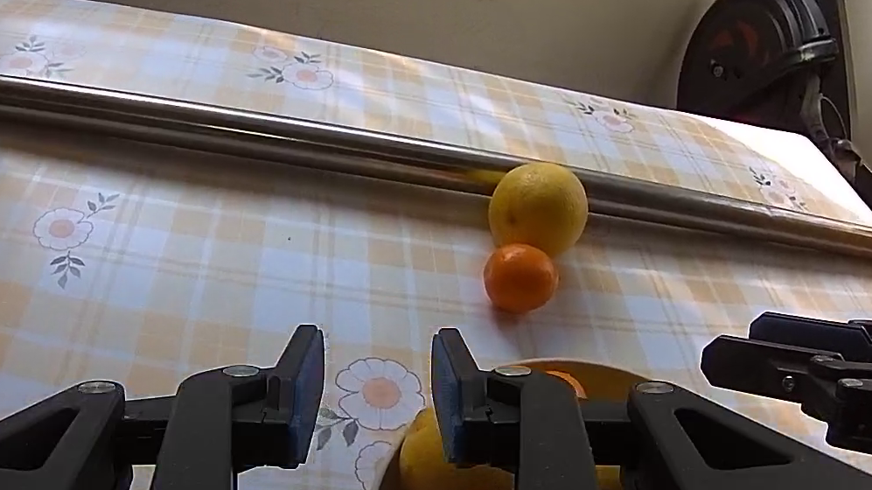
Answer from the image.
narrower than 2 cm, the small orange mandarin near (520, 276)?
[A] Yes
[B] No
[B]
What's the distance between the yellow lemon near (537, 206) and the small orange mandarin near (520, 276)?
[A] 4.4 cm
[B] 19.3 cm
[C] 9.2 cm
[A]
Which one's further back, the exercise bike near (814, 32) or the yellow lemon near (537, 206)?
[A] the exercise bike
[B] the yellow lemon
[A]
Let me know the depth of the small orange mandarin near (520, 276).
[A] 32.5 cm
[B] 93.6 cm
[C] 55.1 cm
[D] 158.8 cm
[A]
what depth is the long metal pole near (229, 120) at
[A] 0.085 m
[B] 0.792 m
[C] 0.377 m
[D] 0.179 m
[C]
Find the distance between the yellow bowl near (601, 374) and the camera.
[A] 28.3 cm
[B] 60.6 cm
[A]
